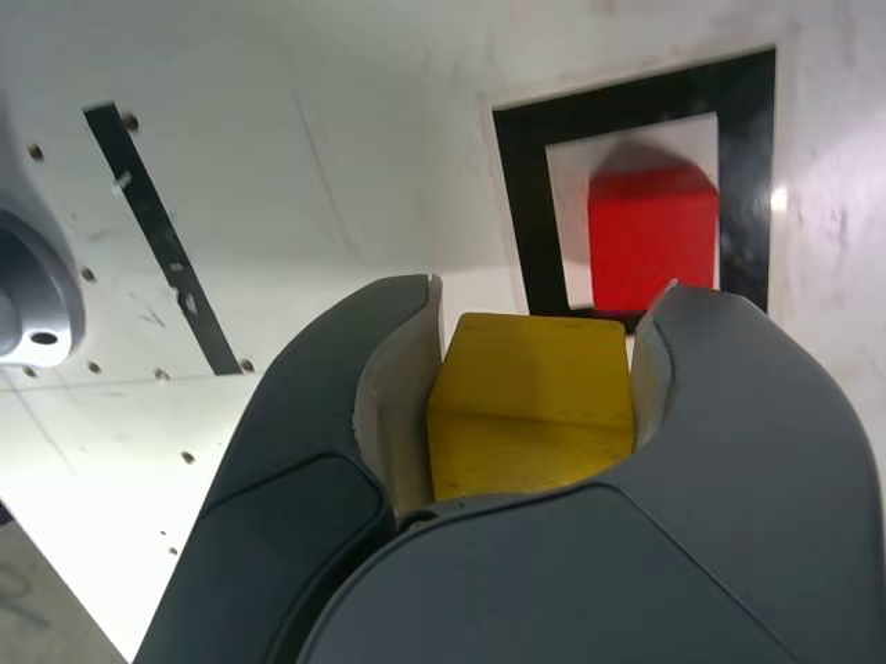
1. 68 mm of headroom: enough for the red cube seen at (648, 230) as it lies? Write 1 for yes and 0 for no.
1
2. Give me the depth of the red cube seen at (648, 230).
178 mm
